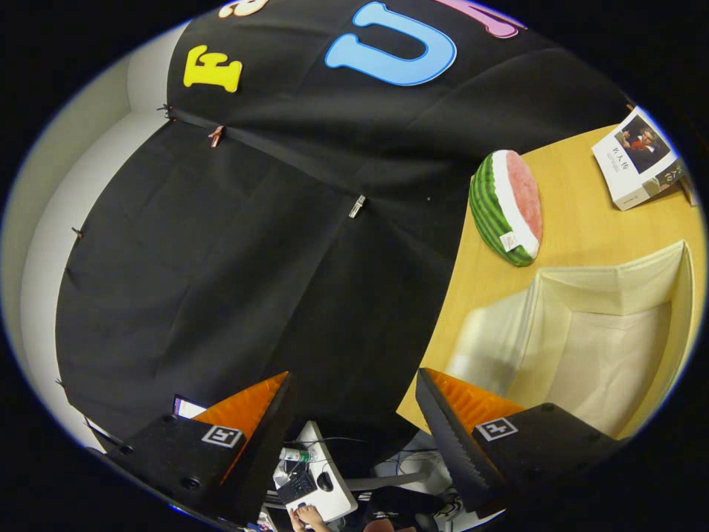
Report the point-to-point distance between point <333, 303> and point <193, 236>. Report lengths in m.

0.587

Who's farther from the camera here, point <232, 210> or point <516, 184>?

point <232, 210>

How far is point <262, 226> from where the picture was taken (m)?

0.815

